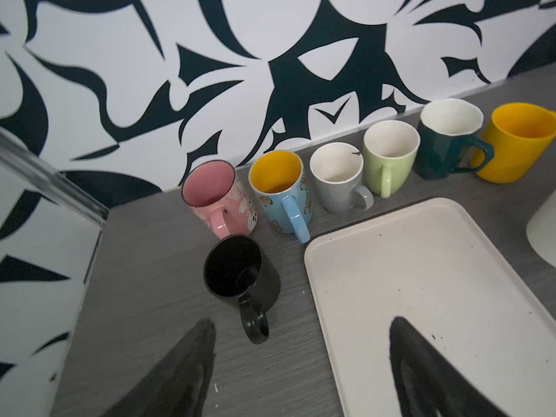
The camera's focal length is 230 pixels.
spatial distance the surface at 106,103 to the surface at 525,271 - 27.7 inches
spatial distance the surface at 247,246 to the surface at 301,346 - 5.8 inches
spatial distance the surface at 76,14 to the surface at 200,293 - 16.3 inches
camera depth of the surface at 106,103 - 16.9 inches
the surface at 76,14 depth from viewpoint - 13.3 inches
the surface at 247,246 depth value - 13.6 inches
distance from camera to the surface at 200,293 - 15.8 inches
